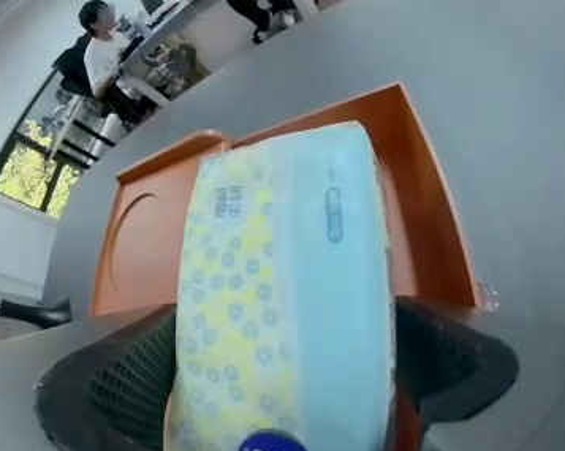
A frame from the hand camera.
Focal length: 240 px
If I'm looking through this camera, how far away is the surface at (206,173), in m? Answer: 0.089 meters
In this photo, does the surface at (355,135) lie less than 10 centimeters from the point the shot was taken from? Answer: yes
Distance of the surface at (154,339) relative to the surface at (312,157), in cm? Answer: 7.8 centimeters
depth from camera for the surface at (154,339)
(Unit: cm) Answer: 6.7 centimeters
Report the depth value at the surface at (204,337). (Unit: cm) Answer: 7.3 centimeters
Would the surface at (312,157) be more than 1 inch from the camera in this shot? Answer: yes
